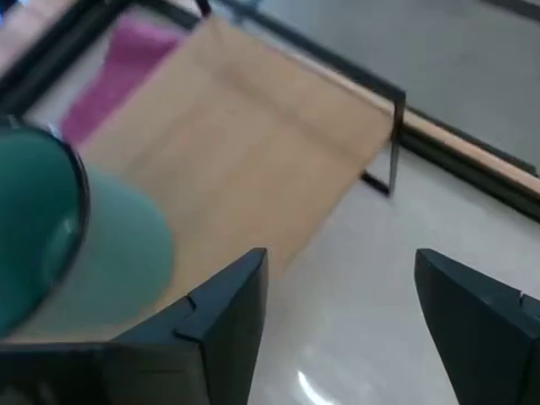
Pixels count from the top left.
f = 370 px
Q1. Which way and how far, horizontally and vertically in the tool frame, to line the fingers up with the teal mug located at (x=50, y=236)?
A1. You'd move 7.3 in to the left and 1.9 in down.

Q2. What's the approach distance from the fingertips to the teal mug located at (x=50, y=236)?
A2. Approx. 4.7 in.

